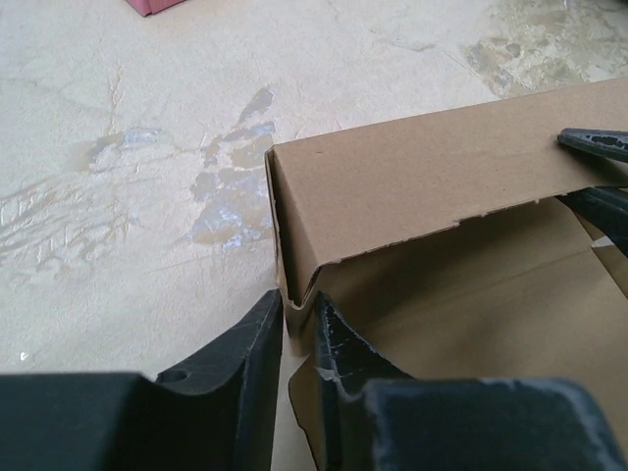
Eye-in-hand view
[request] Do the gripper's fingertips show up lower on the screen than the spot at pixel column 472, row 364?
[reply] No.
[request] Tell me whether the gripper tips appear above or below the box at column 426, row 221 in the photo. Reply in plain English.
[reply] In the photo, the gripper tips are below the box at column 426, row 221.
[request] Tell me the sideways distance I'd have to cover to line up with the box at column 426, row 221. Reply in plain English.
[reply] The left/right displacement of the box at column 426, row 221 relative to the tool tip is 1.5 inches to the right.
